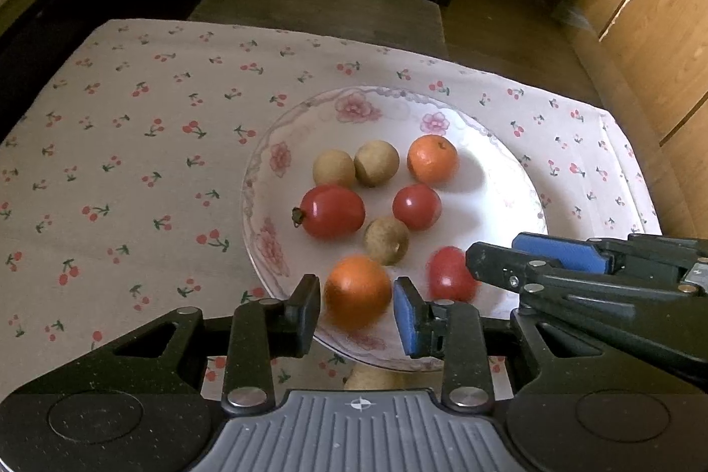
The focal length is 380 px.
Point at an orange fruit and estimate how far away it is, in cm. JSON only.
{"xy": [432, 160], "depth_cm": 23.3}
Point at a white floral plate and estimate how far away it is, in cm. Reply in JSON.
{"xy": [491, 202], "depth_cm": 24.8}
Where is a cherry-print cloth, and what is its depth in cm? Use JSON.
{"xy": [103, 218], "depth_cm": 19.2}
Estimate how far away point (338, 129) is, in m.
0.248
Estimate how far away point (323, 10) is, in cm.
37.2
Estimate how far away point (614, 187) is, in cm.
30.6
